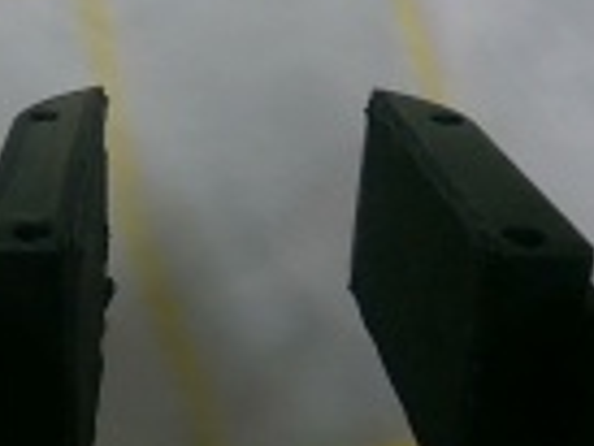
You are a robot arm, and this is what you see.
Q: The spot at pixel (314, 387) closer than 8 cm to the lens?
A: No.
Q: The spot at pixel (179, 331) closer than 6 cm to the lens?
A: No.
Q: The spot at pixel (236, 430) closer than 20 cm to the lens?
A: Yes.
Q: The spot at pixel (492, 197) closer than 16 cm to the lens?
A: Yes.
